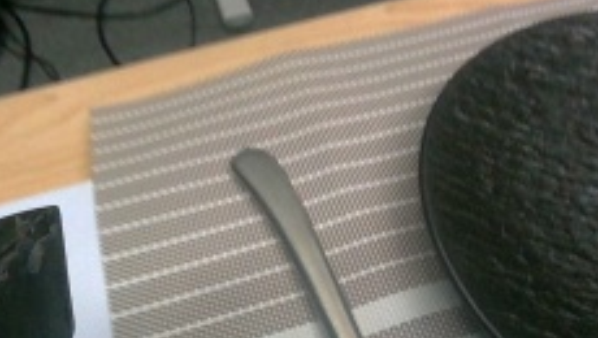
**Question:** How far from the camera would you say the butter knife at <331, 313> is?
(a) 0.20m
(b) 0.13m
**Answer:** a

**Question:** distance from pixel <401, 214> to the butter knife at <331, 313>?
(a) 0.03m
(b) 0.05m
**Answer:** b

**Question:** Which is closer to the camera if you compare the striped placemat at <219, 289> and pixel <406, 71>?
(a) the striped placemat at <219, 289>
(b) pixel <406, 71>
**Answer:** a

**Question:** Depth order question: does pixel <419, 74> come after pixel <557, 269> going away from the camera?
(a) No
(b) Yes
**Answer:** b

**Question:** Find the distance between pixel <61, 141> and the camera.
(a) 0.13m
(b) 0.06m
(c) 0.29m
(d) 0.03m
**Answer:** c

**Question:** I want to know how far pixel <557, 269> is from the striped placemat at <219, 289>.
(a) 0.30m
(b) 0.19m
(c) 0.12m
**Answer:** c

**Question:** Camera-to-pixel <578, 328> range?
(a) 0.18m
(b) 1.80m
(c) 0.38m
(d) 0.83m
**Answer:** a

